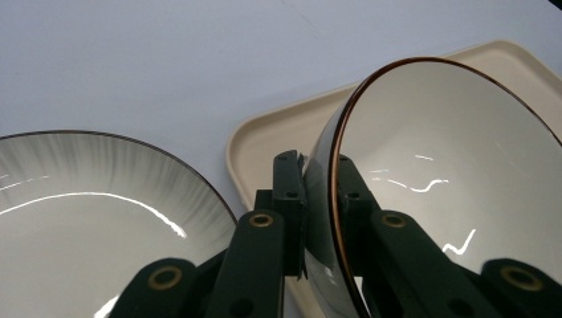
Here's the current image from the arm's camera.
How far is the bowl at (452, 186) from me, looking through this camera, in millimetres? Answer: 136 mm
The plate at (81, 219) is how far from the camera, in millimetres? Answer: 154 mm
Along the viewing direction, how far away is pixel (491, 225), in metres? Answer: 0.128 m
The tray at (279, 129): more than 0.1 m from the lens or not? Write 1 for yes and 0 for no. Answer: 1
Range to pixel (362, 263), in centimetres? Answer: 7.3 cm
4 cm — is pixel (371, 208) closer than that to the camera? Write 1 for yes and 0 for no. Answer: 0
